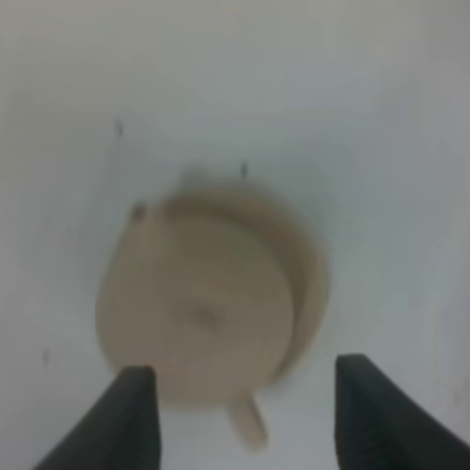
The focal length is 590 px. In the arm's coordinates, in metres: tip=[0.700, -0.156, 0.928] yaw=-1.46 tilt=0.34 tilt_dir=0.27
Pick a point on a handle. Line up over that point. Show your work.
Handle: at (245, 416)
Spot straight below the gripper: (246, 279)
Offset right in the image ≈ -0.001 m
Offset up in the image ≈ -0.070 m
Image right, in the arm's axes = (cos(yaw), sin(yaw)) = (cos(-1.46), sin(-1.46)) = (0.111, -0.994)
Image up, in the arm's axes = (-sin(yaw), cos(yaw)) = (0.994, 0.111)
Move = offset right × image right + offset up × image up = -0.001 × (0.111, -0.994) + (-0.070) × (0.994, 0.111) = (-0.070, -0.007) m
Target = tip + move = (0.700, -0.156) + (-0.070, -0.007) = (0.630, -0.163) m
Length of the move = √((-0.070)² + (-0.007)²) = 0.070 m
Lined up before the move (within 0.02 m)? 0.070 ≥ 0.02, so no
